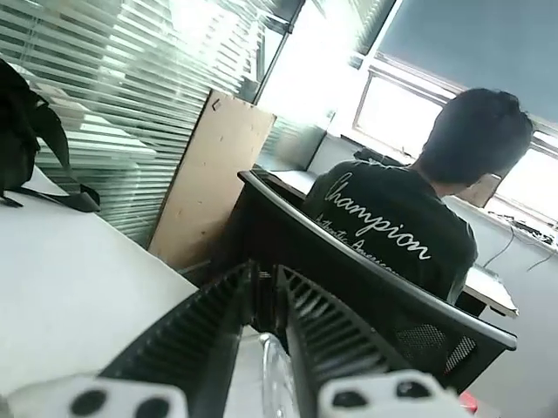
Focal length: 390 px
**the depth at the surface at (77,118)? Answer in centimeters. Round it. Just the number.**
88

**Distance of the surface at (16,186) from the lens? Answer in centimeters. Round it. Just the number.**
65

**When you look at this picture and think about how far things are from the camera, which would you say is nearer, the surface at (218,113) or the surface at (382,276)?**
surface at (382,276)

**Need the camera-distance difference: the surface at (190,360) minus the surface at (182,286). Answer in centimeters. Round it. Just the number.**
-52

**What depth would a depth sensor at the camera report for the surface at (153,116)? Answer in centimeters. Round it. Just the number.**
105

